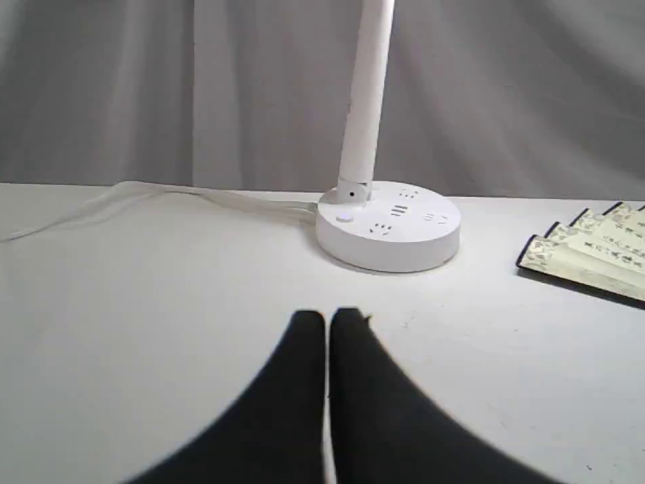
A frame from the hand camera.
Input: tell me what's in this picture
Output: a white table with a round white base that has sockets and a pole rising from it, a cable running off to the left, a cream stepped item with dark edges on the right, a grey curtain behind, and dark gripper fingers in front.
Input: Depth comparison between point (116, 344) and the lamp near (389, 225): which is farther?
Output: The lamp near (389, 225).
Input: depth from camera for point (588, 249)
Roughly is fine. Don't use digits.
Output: Sixty centimetres.
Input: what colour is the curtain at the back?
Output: the curtain is grey.
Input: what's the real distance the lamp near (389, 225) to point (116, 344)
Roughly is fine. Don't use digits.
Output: Twenty-six centimetres.
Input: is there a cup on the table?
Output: no, there's no cup on the table.
